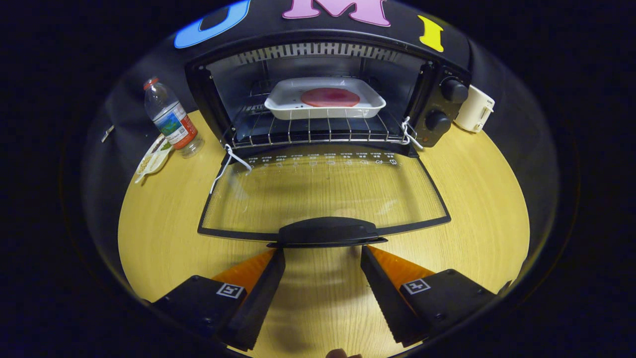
Prompt: Which object, the spot at pixel (391, 161) or the spot at pixel (347, 283), has more distance to the camera?
Response: spot at pixel (391, 161)

Prompt: depth of the spot at pixel (399, 221)
Report lengths in inches. Round it.
Response: 7

Prompt: The spot at pixel (309, 299) — depth? Report lengths in inches. Round it.
Response: 5

Prompt: Need depth of the spot at pixel (201, 141) from the camera. Report lengths in inches. Round it.
Response: 10

Prompt: From this vantage point, how far off is the spot at pixel (420, 236)? Report lengths in inches. Round it.
Response: 6

Prompt: Distance, the spot at pixel (391, 161) to the spot at pixel (347, 283)? Report lengths in inches. Round it.
Response: 8

Prompt: Can you tell how far the spot at pixel (276, 206) is from the camera? Report lengths in inches. Round it.
Response: 7

